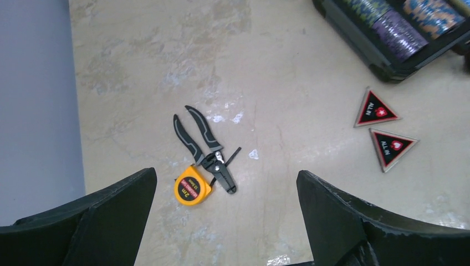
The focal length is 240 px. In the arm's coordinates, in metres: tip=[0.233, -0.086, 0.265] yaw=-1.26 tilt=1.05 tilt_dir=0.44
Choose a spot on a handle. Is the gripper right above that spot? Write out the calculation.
Handle: pixel (216, 147)
Where the gripper would land: (267, 178)
Offset right in the picture ≈ -0.086 m
Offset up in the picture ≈ 0.053 m
Picture right, in the arm's axes = (cos(yaw), sin(yaw)) = (cos(-1.26), sin(-1.26)) = (0.306, -0.952)
Picture up, in the arm's axes = (-sin(yaw), cos(yaw)) = (0.952, 0.306)
Move = offset right × picture right + offset up × picture up = -0.086 × (0.306, -0.952) + 0.053 × (0.952, 0.306) = (0.024, 0.098) m
Target = tip + move = (0.233, -0.086) + (0.024, 0.098) = (0.257, 0.012) m
Distance to move = √(0.024² + 0.098²) = 0.101 m
Lined up (within 0.02 m)? 0.101 ≥ 0.02, so no
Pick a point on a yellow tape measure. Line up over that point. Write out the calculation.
Yellow tape measure: pixel (193, 188)
Where the gripper would land: (267, 178)
Offset right in the picture ≈ -0.122 m
Offset up in the picture ≈ -0.017 m
Picture right, in the arm's axes = (cos(yaw), sin(yaw)) = (cos(-1.26), sin(-1.26)) = (0.306, -0.952)
Picture up, in the arm's axes = (-sin(yaw), cos(yaw)) = (0.952, 0.306)
Move = offset right × picture right + offset up × picture up = -0.122 × (0.306, -0.952) + (-0.017) × (0.952, 0.306) = (-0.054, 0.111) m
Target = tip + move = (0.233, -0.086) + (-0.054, 0.111) = (0.179, 0.025) m
Distance to move = √((-0.054)² + 0.111²) = 0.123 m
Lined up to begin with (within 0.02 m)? 0.123 ≥ 0.02, so no
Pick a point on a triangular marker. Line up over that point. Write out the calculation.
Triangular marker: pixel (392, 144)
Where the gripper would land: (267, 178)
Offset right in the picture ≈ 0.191 m
Offset up in the picture ≈ 0.051 m
Picture right, in the arm's axes = (cos(yaw), sin(yaw)) = (cos(-1.26), sin(-1.26)) = (0.306, -0.952)
Picture up, in the arm's axes = (-sin(yaw), cos(yaw)) = (0.952, 0.306)
Move = offset right × picture right + offset up × picture up = 0.191 × (0.306, -0.952) + 0.051 × (0.952, 0.306) = (0.107, -0.166) m
Target = tip + move = (0.233, -0.086) + (0.107, -0.166) = (0.340, -0.252) m
Distance to move = √(0.107² + (-0.166)²) = 0.197 m
Lined up to begin with (within 0.02 m)? 0.197 ≥ 0.02, so no
